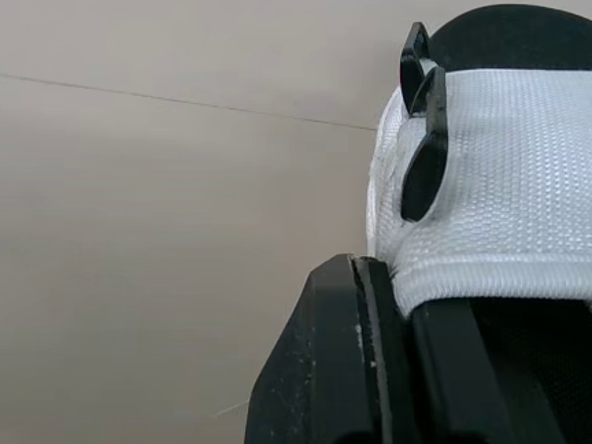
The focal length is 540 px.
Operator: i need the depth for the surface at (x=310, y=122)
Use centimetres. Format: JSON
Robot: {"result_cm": 18.1}
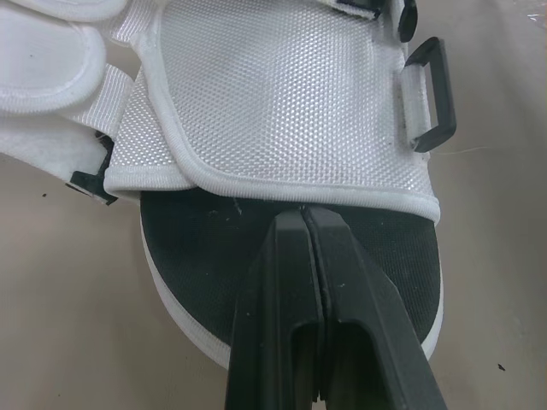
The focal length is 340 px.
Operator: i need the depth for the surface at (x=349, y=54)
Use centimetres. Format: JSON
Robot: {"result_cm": 11.8}
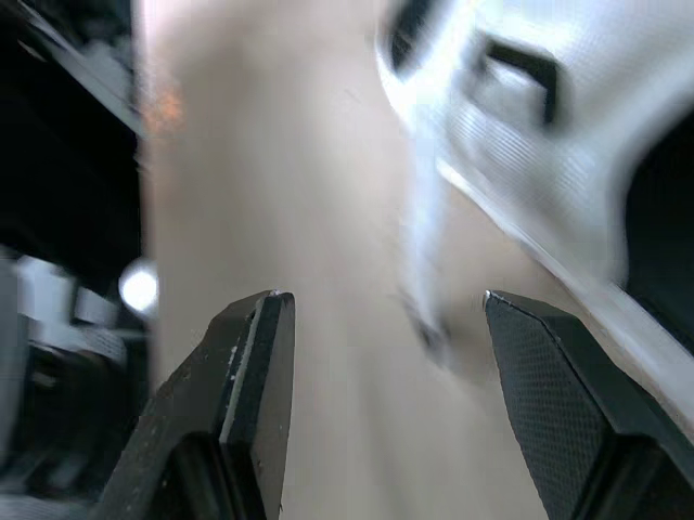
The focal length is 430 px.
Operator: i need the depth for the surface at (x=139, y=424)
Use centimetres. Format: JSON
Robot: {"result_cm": 6.1}
